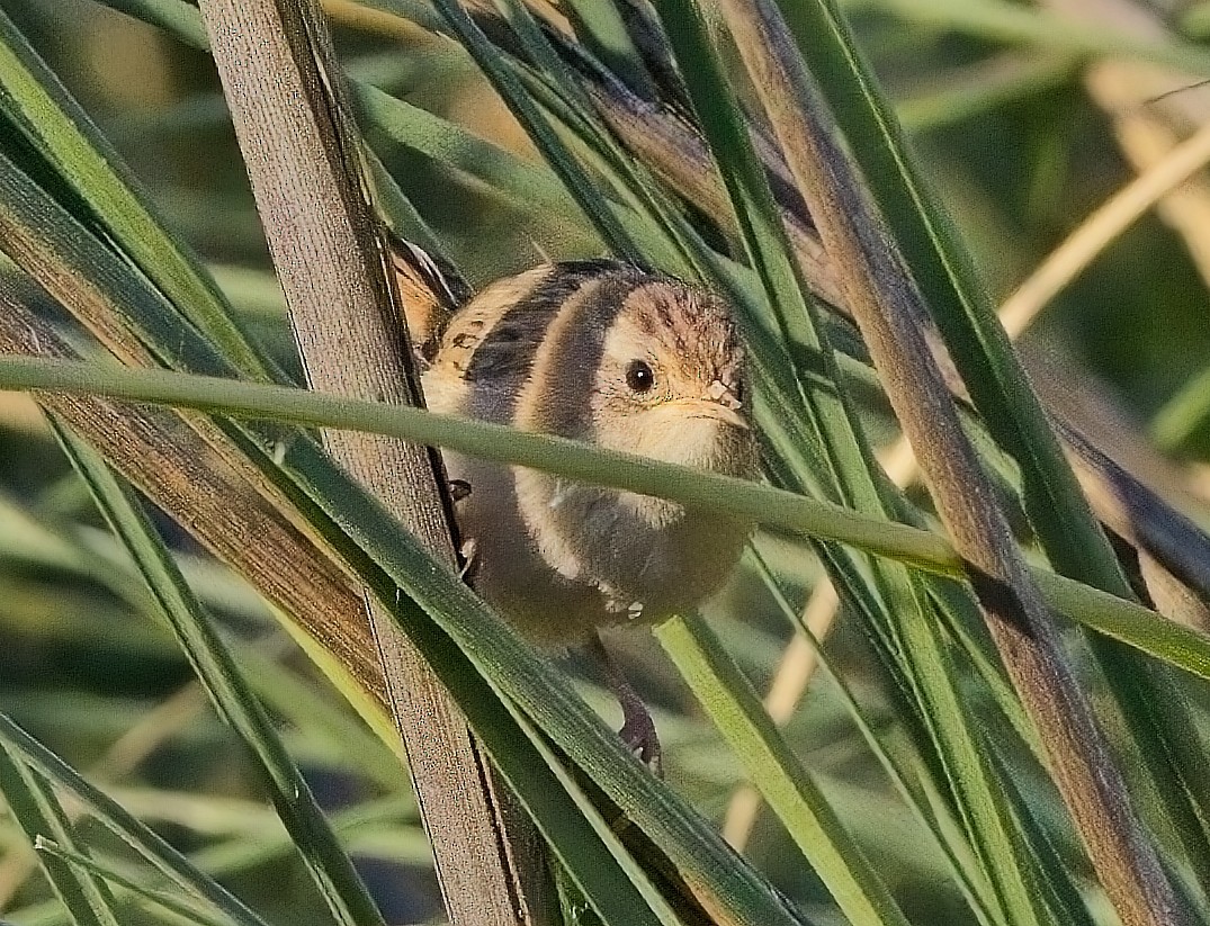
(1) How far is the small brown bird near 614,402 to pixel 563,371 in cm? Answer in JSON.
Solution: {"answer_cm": 0.9}
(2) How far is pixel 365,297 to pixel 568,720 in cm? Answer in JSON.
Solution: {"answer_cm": 4.7}
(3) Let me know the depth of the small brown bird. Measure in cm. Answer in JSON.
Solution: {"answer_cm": 40.9}
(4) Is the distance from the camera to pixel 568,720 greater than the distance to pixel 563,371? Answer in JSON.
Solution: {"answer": false}
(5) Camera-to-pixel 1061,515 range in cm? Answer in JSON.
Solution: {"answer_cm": 30.2}
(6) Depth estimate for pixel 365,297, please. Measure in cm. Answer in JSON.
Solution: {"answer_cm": 29.0}
